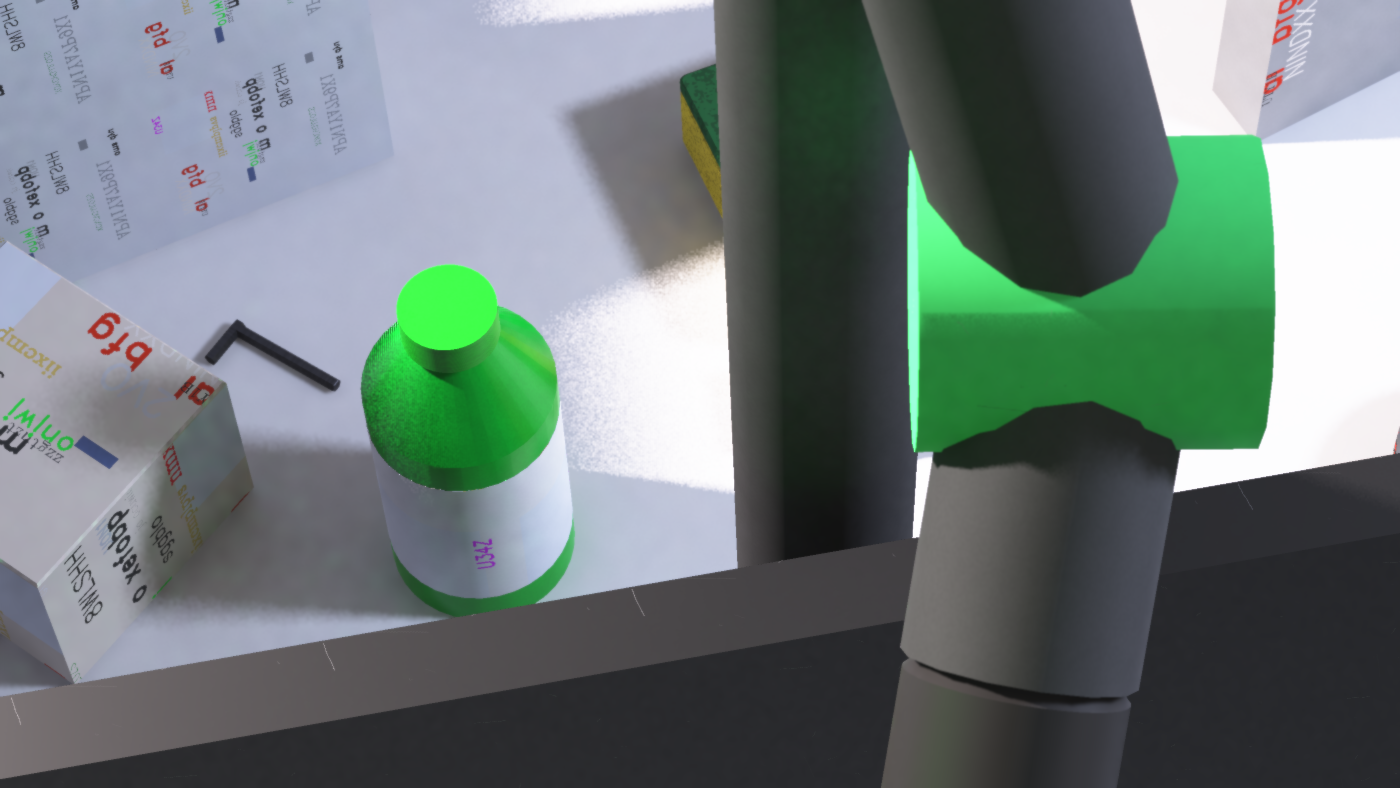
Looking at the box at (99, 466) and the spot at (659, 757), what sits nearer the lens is the spot at (659, 757).
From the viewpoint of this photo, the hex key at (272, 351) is 125 cm away.
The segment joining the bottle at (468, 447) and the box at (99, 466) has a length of 13 cm.
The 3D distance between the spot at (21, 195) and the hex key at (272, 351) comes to 10 cm.
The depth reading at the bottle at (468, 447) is 111 cm.
